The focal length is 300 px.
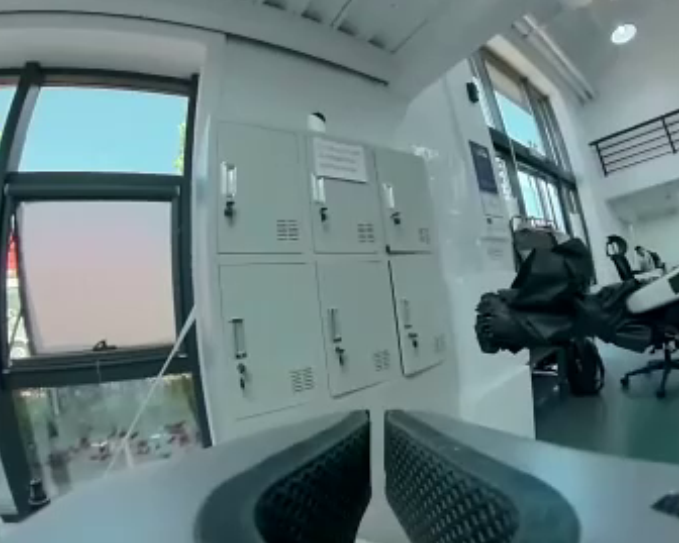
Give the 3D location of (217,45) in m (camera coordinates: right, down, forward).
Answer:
(-0.696, -1.226, 1.395)

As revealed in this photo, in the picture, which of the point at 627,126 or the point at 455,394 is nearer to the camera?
the point at 455,394

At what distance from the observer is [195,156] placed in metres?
1.42

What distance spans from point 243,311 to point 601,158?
7.74 m

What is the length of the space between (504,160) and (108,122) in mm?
3895

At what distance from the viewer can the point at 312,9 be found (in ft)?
5.10

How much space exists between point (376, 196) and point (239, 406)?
2.857ft

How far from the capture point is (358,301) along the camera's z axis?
1047 mm

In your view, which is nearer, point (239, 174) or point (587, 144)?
point (239, 174)

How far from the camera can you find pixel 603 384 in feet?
5.90

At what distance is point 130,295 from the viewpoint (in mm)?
1369

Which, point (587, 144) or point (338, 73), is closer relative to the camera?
point (338, 73)

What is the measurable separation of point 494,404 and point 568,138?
6.22 metres

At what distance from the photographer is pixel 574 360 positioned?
1.93 m

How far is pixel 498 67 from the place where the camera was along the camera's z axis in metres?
4.05

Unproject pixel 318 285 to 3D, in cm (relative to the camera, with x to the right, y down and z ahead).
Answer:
(-6.9, 4.6, 98.2)

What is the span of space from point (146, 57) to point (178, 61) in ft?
0.60

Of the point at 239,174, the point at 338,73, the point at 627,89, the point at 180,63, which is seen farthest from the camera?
the point at 627,89

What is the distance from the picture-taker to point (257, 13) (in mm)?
1440

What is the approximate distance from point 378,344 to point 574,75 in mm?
7393

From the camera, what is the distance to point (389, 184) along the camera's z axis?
1.20 m

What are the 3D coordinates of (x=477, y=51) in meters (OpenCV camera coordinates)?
(2.034, -3.371, 3.706)

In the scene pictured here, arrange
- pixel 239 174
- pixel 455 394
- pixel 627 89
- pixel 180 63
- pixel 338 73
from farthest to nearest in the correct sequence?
pixel 627 89 → pixel 338 73 → pixel 180 63 → pixel 455 394 → pixel 239 174
